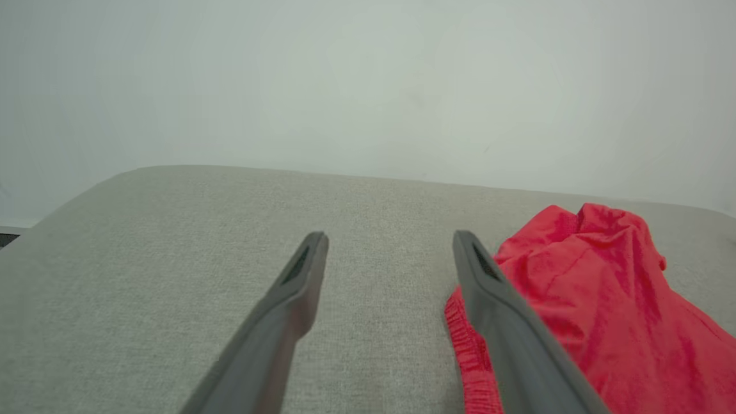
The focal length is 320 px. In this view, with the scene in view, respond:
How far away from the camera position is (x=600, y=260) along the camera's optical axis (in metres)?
0.212

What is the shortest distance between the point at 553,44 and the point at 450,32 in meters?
0.196

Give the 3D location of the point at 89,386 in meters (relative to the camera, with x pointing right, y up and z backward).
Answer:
(-0.159, -0.103, -0.181)

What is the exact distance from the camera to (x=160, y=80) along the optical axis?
0.568 m

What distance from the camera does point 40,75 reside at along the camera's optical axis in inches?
22.00

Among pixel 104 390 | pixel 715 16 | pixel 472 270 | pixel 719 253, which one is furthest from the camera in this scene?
pixel 715 16

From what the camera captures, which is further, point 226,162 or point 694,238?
point 226,162

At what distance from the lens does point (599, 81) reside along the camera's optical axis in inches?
22.73

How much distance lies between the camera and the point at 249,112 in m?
0.597

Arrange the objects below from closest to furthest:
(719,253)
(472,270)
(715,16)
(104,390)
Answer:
1. (472,270)
2. (104,390)
3. (719,253)
4. (715,16)

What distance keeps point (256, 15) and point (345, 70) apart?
17.0 cm

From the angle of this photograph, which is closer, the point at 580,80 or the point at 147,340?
the point at 147,340

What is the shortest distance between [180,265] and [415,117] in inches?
18.78

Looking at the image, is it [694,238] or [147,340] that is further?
[694,238]

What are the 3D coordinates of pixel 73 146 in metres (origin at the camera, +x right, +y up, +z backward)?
(-0.599, 0.122, -0.632)

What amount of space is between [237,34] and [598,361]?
0.636m

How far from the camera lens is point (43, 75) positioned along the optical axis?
560 mm

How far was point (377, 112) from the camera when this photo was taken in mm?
600

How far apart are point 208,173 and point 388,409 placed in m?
0.365

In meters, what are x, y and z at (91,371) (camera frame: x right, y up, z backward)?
(-0.165, -0.098, -0.188)

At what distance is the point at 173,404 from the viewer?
177 millimetres

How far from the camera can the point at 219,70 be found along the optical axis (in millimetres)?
559

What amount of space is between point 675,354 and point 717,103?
0.747 metres
